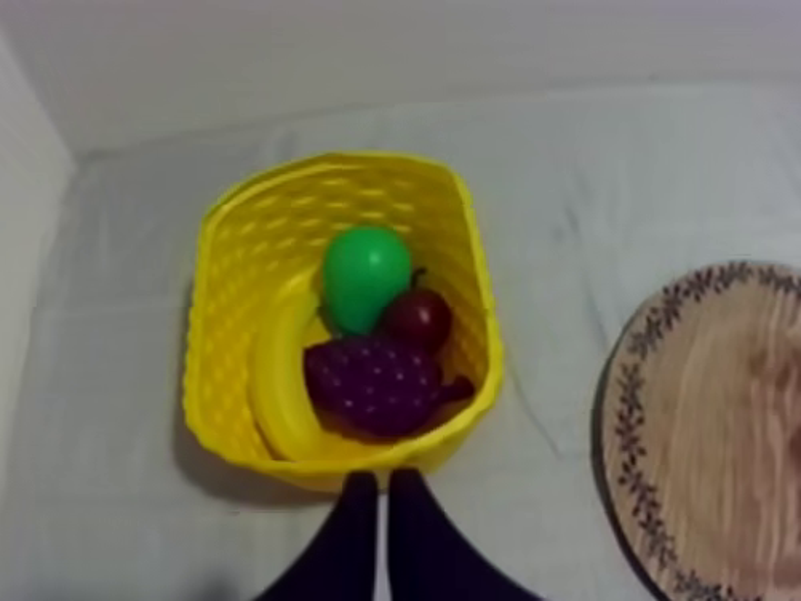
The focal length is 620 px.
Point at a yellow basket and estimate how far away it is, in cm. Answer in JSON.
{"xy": [226, 288], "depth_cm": 42.0}
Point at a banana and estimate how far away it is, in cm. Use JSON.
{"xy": [280, 390], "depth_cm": 42.6}
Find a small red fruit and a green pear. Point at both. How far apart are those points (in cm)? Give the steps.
Small red fruit: pixel (422, 317), depth ~ 43.0 cm
Green pear: pixel (363, 275), depth ~ 44.4 cm
Gap across the image ~ 5.1 cm
Depth gap = 44.4 - 43.0 = 1.4 cm
Straight-line distance = sqrt(gap across the image**2 + depth gap**2) = sqrt(5.1**2 + 1.4**2) = 5.3 cm
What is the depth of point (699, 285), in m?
0.455
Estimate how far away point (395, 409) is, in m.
0.400
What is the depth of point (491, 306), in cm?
37.3
